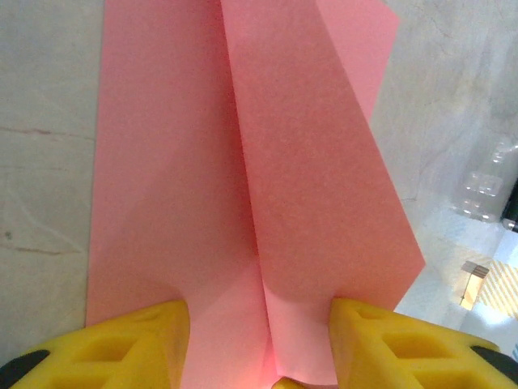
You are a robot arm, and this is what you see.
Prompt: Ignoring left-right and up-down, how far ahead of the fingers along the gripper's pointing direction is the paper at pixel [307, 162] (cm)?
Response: around 0.9 centimetres

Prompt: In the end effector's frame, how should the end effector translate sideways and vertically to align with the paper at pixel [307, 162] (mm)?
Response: right by 13 millimetres and up by 44 millimetres

